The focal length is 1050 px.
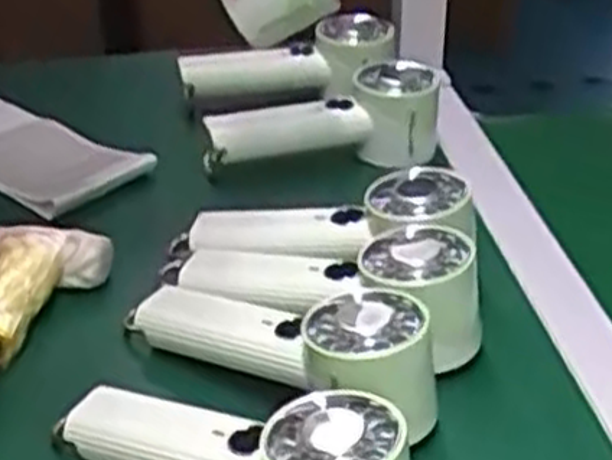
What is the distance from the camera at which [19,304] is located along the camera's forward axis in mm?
593

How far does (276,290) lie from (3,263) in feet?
0.531

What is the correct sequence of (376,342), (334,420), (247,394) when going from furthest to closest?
(247,394), (376,342), (334,420)

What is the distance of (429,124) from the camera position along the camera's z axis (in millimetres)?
779

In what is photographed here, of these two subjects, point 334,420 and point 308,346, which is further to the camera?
point 308,346

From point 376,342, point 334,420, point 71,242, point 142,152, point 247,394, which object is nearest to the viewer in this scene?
point 334,420

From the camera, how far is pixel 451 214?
611mm

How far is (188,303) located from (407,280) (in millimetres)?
127

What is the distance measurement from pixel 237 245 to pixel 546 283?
0.214 meters

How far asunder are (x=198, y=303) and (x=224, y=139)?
171 millimetres

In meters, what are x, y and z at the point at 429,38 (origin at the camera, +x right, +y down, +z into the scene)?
(0.120, -0.187, 1.032)

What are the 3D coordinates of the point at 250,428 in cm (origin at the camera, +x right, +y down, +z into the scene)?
(-2.5, 9.0, 47.3)

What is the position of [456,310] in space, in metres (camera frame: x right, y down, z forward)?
(0.085, 0.045, 0.588)

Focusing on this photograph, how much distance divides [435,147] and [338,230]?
0.204 meters

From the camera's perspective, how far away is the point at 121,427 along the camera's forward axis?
1.677 feet

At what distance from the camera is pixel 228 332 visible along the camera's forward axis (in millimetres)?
563

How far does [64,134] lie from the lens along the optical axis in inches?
31.52

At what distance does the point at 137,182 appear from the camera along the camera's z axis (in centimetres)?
74.7

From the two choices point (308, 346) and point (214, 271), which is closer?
point (308, 346)

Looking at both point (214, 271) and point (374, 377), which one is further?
point (214, 271)

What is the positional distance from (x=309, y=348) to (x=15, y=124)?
0.405 meters

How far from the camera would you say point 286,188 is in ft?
2.530

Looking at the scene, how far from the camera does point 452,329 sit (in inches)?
23.09
